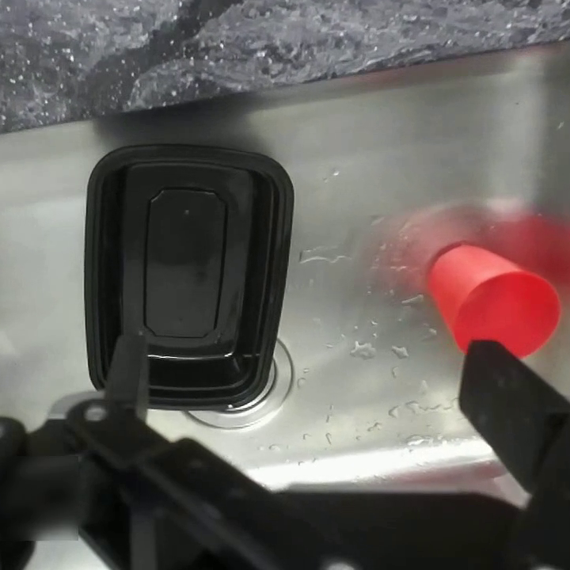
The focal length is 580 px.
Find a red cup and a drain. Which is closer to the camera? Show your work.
Red cup: pixel (495, 299), depth ≈ 41.0 cm
Drain: pixel (218, 420), depth ≈ 55.8 cm
Compare the depths: 41.0 < 55.8
Closer: red cup
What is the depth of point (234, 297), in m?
0.501
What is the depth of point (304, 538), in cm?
7.4
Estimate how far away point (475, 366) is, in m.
0.155
